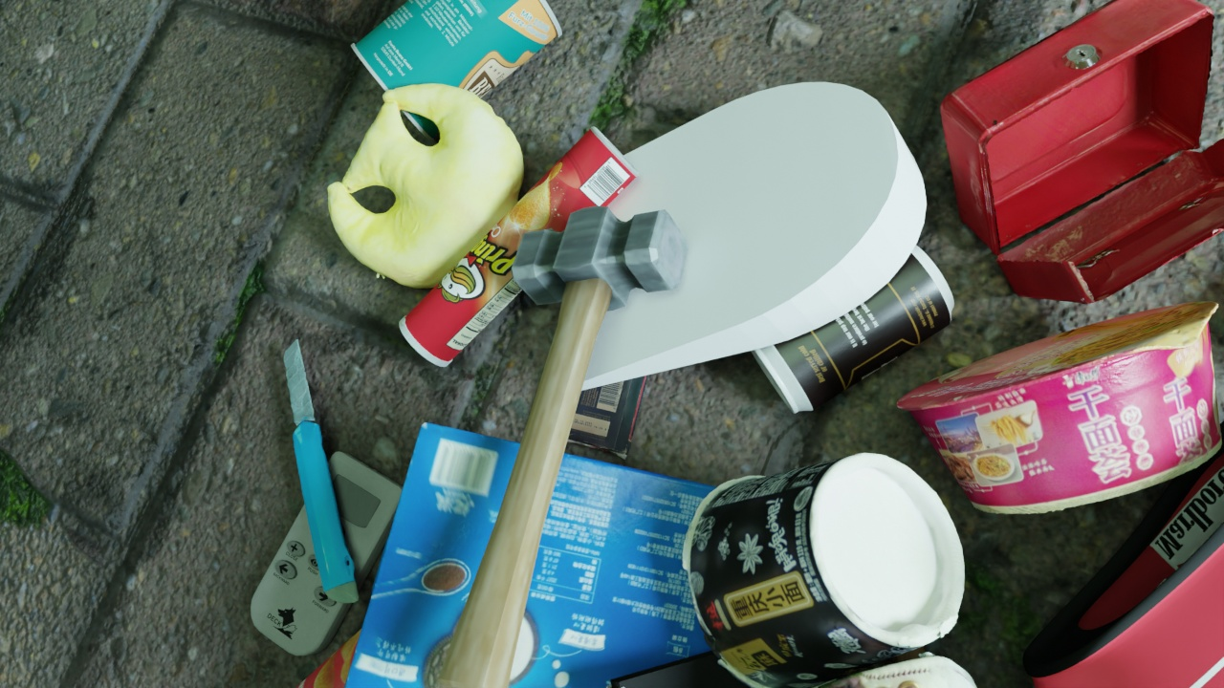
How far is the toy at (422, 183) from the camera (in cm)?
70.9
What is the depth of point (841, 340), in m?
0.569
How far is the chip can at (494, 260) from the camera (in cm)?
67.9
